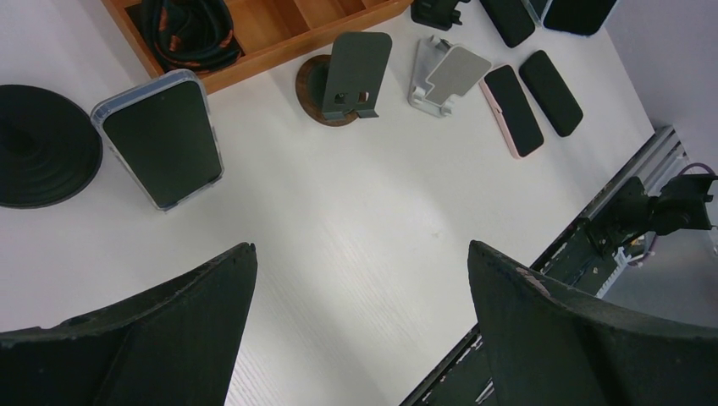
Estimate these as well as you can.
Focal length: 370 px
How far is the spot at pixel column 179, row 304 from where the picture was taken? Answer in a sentence.
It's 3.4 inches away.
Need depth of the spot at pixel column 608, row 200 from the camera. Tell me briefly.
Close to 26.7 inches.
Can you tell me which is farther away, the spot at pixel column 693, row 99 or the spot at pixel column 448, row 81? Answer in a sentence.
The spot at pixel column 693, row 99 is the farther one.
distance camera the spot at pixel column 616, row 112
Answer in a sentence.
It's roughly 28.7 inches from the lens.
Say whether the spot at pixel column 248, row 347 is located less than 11 inches from the camera that shot this. Write 1 for yes and 0 for no.
0
